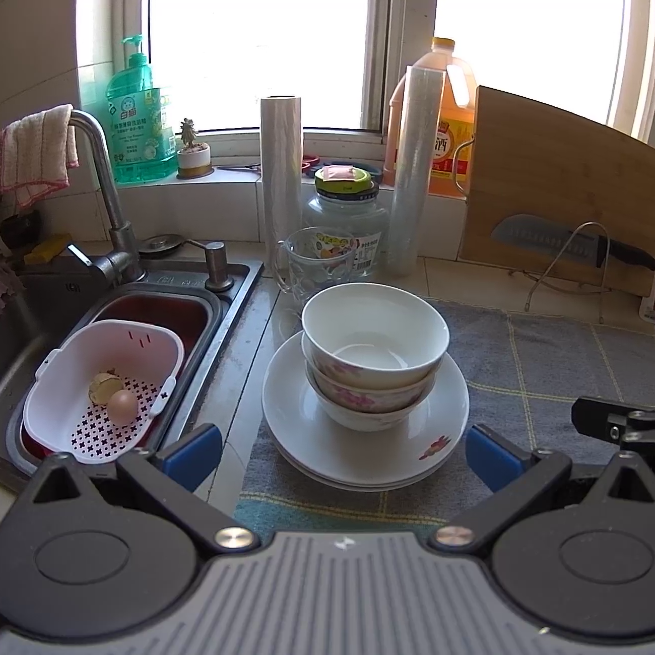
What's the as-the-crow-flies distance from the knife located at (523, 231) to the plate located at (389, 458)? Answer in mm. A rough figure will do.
363
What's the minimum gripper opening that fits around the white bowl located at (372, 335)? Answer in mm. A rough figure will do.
109
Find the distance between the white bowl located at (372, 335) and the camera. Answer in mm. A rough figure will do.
322
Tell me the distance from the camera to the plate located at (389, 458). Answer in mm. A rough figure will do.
292
